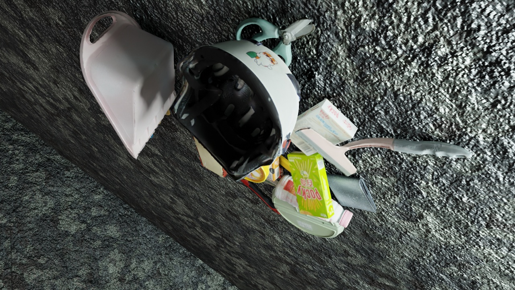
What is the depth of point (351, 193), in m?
0.851
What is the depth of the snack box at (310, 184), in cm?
85.5
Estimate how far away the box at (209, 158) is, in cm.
102.4
